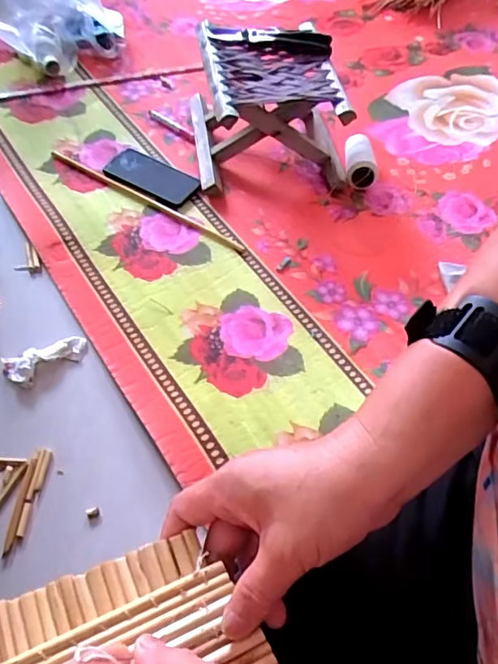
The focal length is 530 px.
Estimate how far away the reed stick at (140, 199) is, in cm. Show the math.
Edge pixels: (51, 152), (245, 250)
Actual size parallel to the image plane ≈ 36.2 cm
Apparent size = √((245 - 51)² + (250 - 152)²) = 217 px
Distance from the camera = focal length · actual size / apparent size = 530 · 36.2 / 217 = 88.4 cm
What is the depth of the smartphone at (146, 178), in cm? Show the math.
Edge pixels: (112, 158), (192, 197)
Actual size parallel to the image plane ≈ 15.4 cm
Apparent size = √((192 - 112)² + (197 - 158)²) = 89 px
Distance from the camera = focal length · actual size / apparent size = 530 · 15.4 / 89 = 91.7 cm
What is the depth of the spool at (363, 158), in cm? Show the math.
Edge pixels: (359, 133), (362, 190)
Actual size parallel to the image plane ≈ 10.2 cm
Apparent size = √((362 - 359)² + (190 - 133)²) = 57 px
Distance from the camera = focal length · actual size / apparent size = 530 · 10.2 / 57 = 94.8 cm
